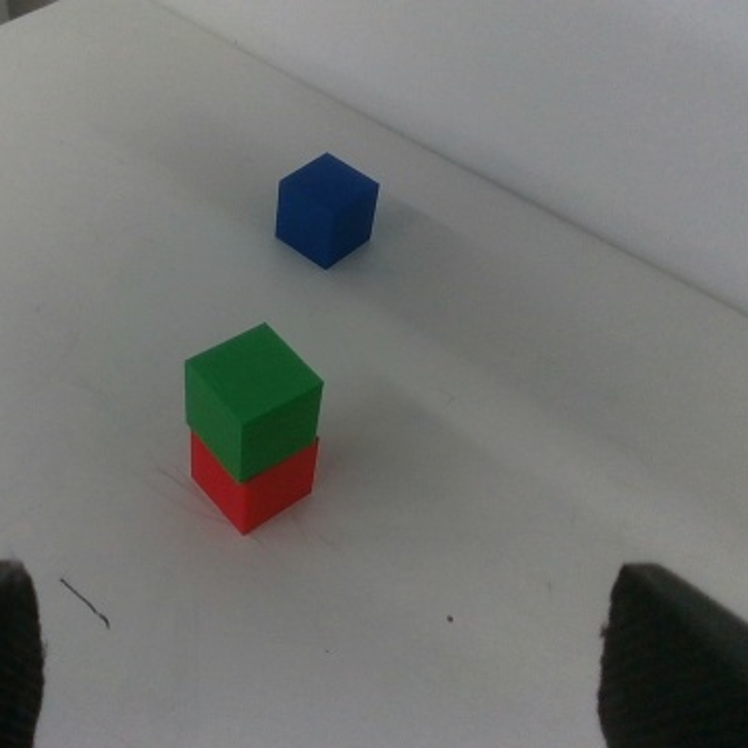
How far must I translate sideways so my jaws align with the red cube at (254, 487)? Report lengths in centimeters.
=> 1.7 cm to the left
Along the approach vector, what's the offset from the TCP to the red cube at (254, 487)? Report lengths in centimeters.
=> approximately 33.8 cm
Which way to the green cube at (254, 391) from the tool tip, left or right?
=> left
Looking down the gripper's axis, how far ahead of the tips is the green cube at (254, 391)? Report lengths in centimeters.
=> approximately 32.3 cm
